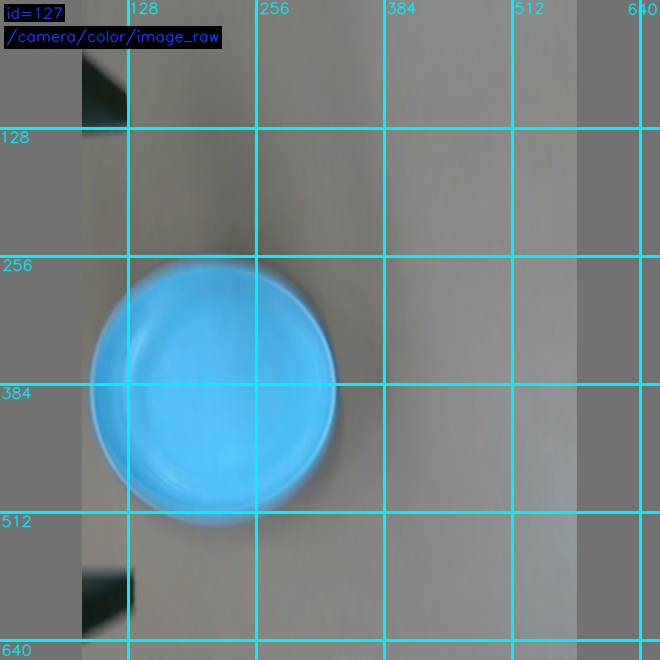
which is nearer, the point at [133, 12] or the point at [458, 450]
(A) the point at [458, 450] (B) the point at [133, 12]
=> A
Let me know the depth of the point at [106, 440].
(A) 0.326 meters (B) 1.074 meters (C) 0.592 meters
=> C
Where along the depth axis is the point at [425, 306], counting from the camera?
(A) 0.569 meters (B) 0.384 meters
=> A
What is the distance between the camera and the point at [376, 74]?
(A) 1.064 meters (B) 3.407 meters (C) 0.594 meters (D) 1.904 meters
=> C
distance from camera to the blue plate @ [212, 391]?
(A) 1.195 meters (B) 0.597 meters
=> B
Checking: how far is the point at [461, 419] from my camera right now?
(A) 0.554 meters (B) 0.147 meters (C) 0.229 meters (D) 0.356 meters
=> A
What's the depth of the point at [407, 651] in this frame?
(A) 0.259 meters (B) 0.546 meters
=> B
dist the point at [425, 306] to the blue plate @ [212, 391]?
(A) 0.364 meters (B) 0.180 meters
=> B
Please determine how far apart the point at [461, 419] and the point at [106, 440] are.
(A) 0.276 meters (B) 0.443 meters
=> A
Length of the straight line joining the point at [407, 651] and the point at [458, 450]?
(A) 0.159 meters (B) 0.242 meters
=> A
